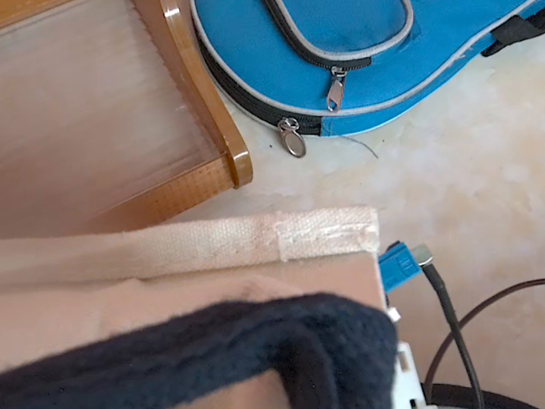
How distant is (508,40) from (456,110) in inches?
2.22

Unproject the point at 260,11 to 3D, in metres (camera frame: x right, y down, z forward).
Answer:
(-0.009, -0.117, 0.353)

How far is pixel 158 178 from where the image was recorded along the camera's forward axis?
32.3 centimetres

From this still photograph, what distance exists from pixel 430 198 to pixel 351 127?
0.226 ft

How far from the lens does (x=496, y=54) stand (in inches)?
15.63

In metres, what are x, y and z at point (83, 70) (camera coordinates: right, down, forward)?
(-0.131, -0.084, 0.355)

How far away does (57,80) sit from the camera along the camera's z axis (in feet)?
1.15

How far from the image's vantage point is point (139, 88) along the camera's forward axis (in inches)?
13.92

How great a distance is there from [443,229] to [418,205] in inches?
0.86

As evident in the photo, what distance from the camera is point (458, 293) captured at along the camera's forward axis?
1.062ft

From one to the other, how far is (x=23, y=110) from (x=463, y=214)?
29.8 centimetres

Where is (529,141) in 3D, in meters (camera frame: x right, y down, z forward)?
(0.177, -0.038, 0.372)

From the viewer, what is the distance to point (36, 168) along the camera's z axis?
0.32 m

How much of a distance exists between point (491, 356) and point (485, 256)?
0.199 ft

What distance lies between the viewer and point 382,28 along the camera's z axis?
1.110 feet

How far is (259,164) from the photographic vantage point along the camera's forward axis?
1.130ft

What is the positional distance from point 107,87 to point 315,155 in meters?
0.15

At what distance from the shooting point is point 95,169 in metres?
0.33
